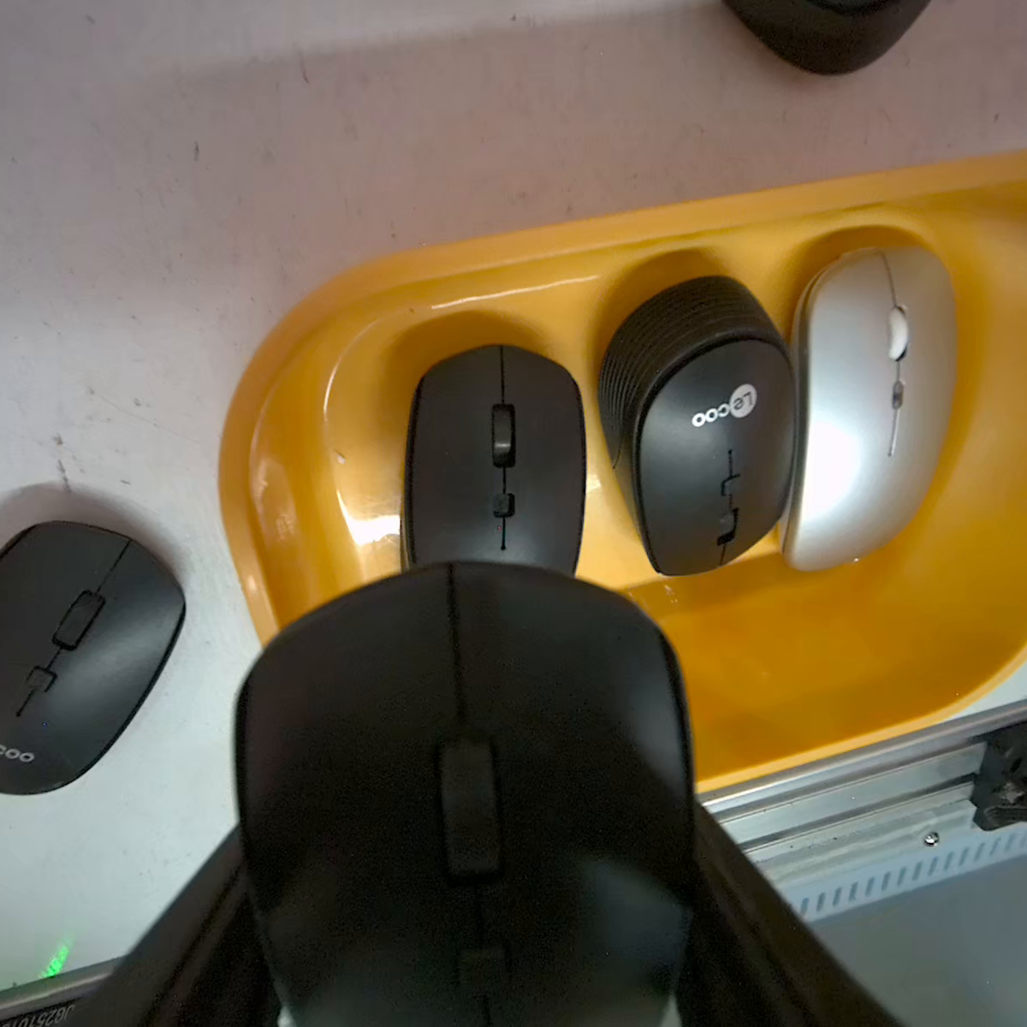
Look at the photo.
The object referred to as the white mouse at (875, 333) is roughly 10.4 cm long.
